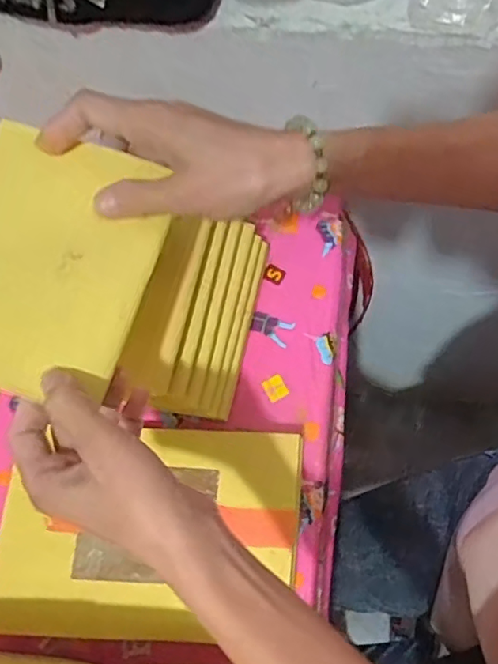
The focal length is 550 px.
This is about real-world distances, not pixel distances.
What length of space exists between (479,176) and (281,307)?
0.210m

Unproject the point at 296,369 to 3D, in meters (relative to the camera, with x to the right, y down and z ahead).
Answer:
(0.043, 0.035, 0.480)

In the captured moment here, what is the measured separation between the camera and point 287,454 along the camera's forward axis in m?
0.429

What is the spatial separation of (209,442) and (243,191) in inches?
7.94

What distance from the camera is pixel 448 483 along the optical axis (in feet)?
1.814

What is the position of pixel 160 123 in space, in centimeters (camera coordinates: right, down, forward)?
(-4.5, -10.9, 33.4)

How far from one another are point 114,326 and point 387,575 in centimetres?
41.2

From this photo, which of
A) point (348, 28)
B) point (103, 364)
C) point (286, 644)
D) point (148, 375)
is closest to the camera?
point (286, 644)

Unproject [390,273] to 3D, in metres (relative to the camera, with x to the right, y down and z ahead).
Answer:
(0.188, -0.073, 0.728)

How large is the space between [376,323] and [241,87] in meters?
0.453

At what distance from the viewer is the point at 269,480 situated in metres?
0.422

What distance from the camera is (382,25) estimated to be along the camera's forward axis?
42.8cm

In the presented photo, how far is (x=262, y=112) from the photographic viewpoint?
0.510 m

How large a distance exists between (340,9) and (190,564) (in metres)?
0.401

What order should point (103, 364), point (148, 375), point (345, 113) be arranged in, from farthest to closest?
point (345, 113) > point (148, 375) > point (103, 364)

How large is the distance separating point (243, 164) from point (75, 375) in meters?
0.145

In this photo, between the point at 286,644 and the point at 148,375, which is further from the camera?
the point at 148,375

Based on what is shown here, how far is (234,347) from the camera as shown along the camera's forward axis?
46.8 cm

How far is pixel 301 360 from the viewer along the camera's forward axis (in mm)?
484

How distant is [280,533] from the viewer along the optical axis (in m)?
0.403

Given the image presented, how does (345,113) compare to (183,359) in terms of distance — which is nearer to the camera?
(183,359)

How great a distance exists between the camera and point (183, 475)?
438mm
